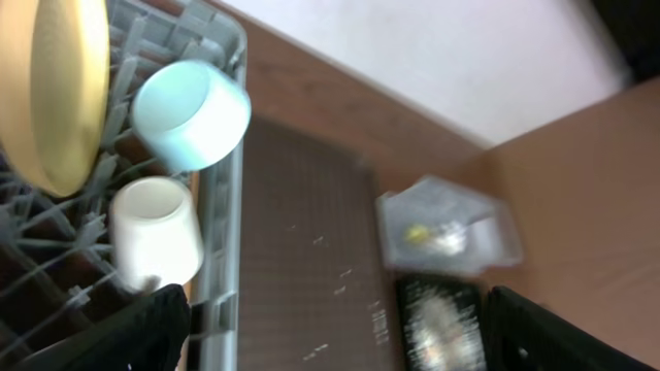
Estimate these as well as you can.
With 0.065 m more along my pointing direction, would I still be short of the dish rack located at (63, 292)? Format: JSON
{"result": true}
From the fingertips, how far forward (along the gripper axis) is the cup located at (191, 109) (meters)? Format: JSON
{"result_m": 0.243}
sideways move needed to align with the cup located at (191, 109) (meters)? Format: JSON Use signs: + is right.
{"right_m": -0.133}
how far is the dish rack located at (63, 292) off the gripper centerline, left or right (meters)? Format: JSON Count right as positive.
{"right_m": -0.235}
